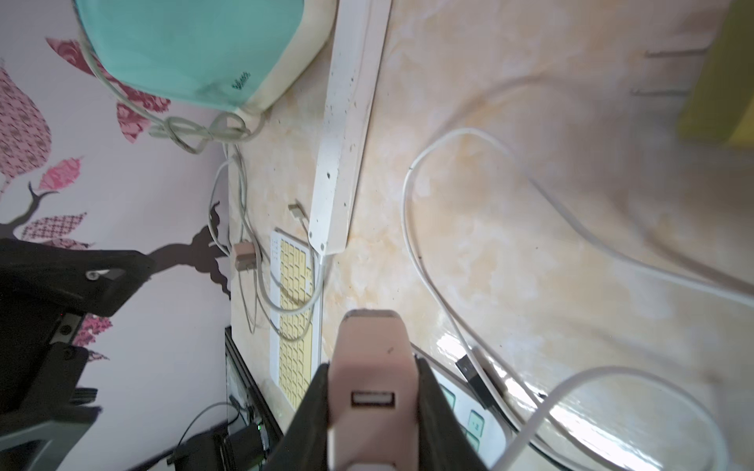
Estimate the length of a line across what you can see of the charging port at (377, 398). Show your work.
True size ≈ 1.2 cm
Edges: (351, 398), (394, 399)
Apparent size = √((394 − 351)² + (399 − 398)²) = 43 px
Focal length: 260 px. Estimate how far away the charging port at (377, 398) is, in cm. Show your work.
Distance = focal length × true size ÷ apparent size = 260 × 1.2 ÷ 43 = 7.3 cm
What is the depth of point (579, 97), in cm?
13.2
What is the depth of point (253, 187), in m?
0.491
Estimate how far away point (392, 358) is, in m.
0.078
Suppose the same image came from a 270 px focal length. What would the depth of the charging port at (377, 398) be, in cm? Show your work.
Distance = focal length × true size ÷ apparent size = 270 × 1.2 ÷ 43 = 7.5 cm
